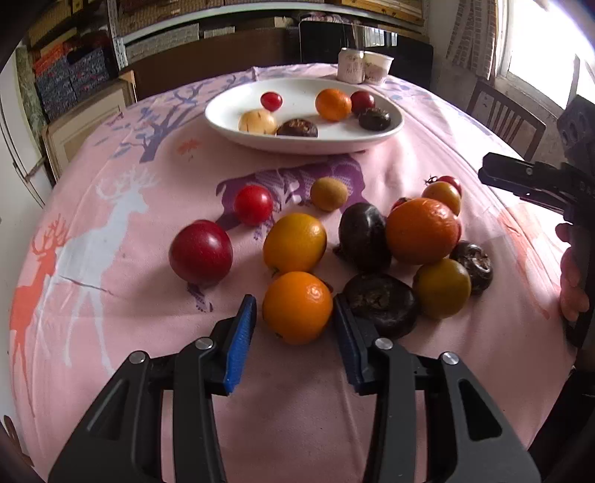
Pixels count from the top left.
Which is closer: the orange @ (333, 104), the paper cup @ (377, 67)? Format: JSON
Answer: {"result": "orange"}
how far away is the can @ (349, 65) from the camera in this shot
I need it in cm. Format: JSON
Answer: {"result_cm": 39.3}
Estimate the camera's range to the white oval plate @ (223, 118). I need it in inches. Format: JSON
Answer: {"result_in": 10.0}
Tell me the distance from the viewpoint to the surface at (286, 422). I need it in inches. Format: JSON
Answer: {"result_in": 3.6}
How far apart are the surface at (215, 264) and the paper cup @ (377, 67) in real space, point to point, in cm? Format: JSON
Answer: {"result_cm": 56.0}
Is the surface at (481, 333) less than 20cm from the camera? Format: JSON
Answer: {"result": true}
